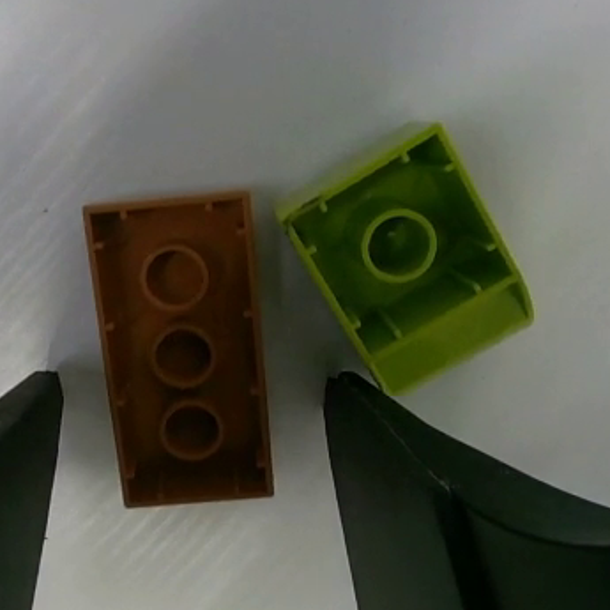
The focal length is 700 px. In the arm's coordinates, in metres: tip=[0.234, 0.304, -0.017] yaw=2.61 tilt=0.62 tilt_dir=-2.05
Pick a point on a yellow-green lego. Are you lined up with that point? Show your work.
Yellow-green lego: at (396, 239)
Going straight down, the gripper lands at: (190, 392)
Gap right in the picture ≈ 0.038 m
Gap up in the picture ≈ 0.035 m
Picture right, in the arm's axes = (cos(yaw), sin(yaw)) = (cos(2.61), sin(2.61)) = (-0.862, 0.507)
Picture up, in the arm's axes = (-sin(yaw), cos(yaw)) = (-0.507, -0.862)
Move = gap right * picture right + gap up * picture up = 0.038 * (-0.862, 0.507) + 0.035 * (-0.507, -0.862) = (-0.051, -0.011) m
New position = tip + move = (0.234, 0.304) + (-0.051, -0.011) = (0.183, 0.293) m
Distance to move = sqrt((-0.051)^2 + (-0.011)^2) = 0.052 m
Lined up (within 0.02 m)? 0.052 >= 0.02, so no
